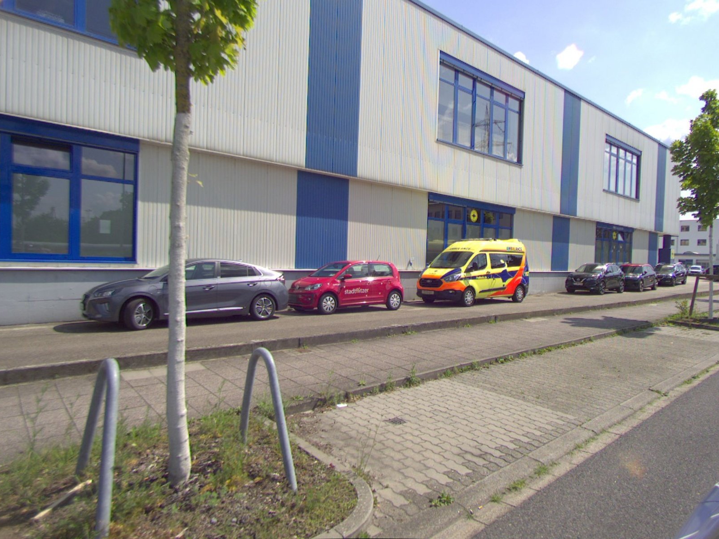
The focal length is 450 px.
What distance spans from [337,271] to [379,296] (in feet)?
5.24

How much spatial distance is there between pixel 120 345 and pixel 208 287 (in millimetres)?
2803

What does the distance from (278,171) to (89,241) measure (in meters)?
5.22

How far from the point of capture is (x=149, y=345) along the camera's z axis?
7.35m

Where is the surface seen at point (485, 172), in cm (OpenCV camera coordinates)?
(543, -404, 1902)

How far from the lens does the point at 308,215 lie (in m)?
14.0

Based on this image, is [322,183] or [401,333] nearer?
[401,333]

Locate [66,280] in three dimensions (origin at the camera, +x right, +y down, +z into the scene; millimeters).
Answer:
(-6465, 222, 10045)

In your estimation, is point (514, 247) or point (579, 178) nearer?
point (514, 247)

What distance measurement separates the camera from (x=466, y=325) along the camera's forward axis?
9.17 meters

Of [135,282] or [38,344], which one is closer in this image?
[38,344]

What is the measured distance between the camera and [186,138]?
255 cm

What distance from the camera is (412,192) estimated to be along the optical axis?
663 inches

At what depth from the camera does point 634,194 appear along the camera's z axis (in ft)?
98.4

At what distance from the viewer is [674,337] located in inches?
368

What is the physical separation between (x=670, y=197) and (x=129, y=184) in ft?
125

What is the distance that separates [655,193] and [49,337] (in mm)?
37066

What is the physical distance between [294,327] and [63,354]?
13.6ft

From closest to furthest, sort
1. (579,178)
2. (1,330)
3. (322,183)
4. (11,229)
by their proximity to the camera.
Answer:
(1,330) < (11,229) < (322,183) < (579,178)

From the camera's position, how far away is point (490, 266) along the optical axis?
1597 centimetres

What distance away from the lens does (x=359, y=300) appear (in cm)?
1266

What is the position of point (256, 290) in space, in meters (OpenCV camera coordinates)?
(-2.42, 0.47, 10.56)

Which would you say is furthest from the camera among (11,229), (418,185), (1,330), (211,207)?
(418,185)
